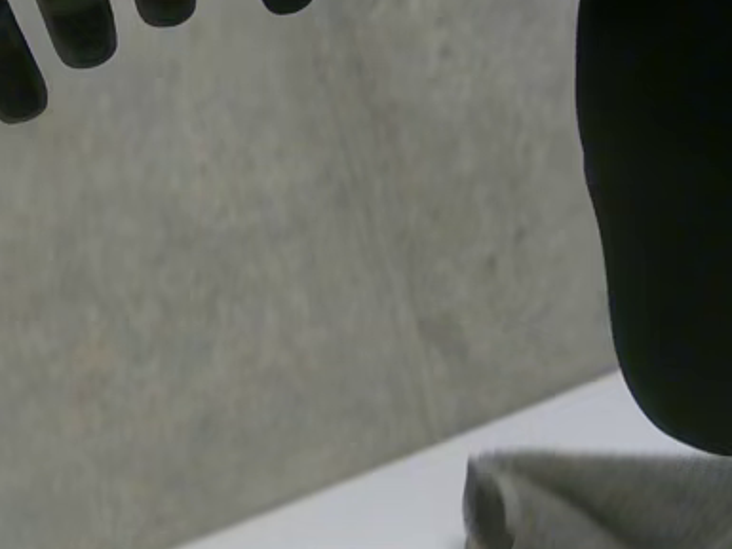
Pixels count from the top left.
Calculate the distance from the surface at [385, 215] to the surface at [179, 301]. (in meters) From the surface at [385, 215] to the surface at [179, 301] it is 0.204 meters.
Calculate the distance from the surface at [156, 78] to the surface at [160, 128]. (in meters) From the surface at [156, 78] to the surface at [160, 128] it is 0.042 meters.
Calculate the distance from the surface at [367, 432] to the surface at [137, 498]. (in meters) From the surface at [367, 432] to the surface at [137, 498] it is 0.221 meters.
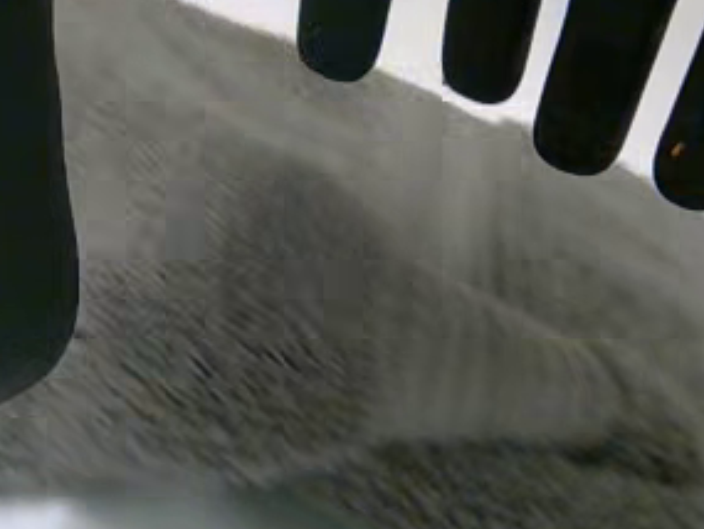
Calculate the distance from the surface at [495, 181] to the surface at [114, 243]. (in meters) From the surface at [495, 181] to the surface at [114, 243] it is 0.117 meters.
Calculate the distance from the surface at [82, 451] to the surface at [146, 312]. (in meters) From the surface at [82, 451] to the surface at [146, 312] it is 0.038 meters.
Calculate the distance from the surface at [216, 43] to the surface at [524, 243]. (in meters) From the surface at [216, 43] to the surface at [524, 243] it is 0.135 meters.
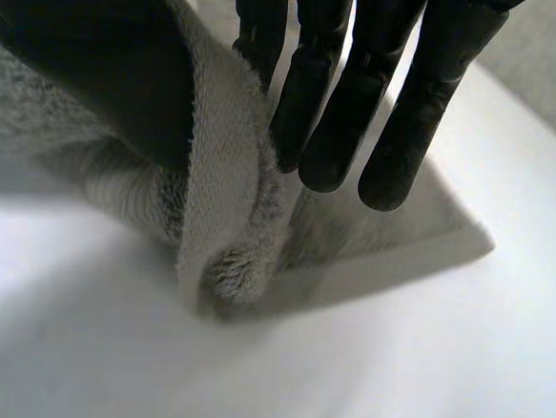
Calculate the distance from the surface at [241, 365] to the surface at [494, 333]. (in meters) From the surface at [241, 365] to the surface at [494, 333] it is 0.156 meters.
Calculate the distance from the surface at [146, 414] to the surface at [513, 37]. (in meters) From the surface at [146, 414] to the surface at [513, 37] it is 0.598 meters.
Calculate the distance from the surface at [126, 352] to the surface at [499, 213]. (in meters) From the surface at [126, 352] to the surface at [499, 213] it is 0.294 meters.
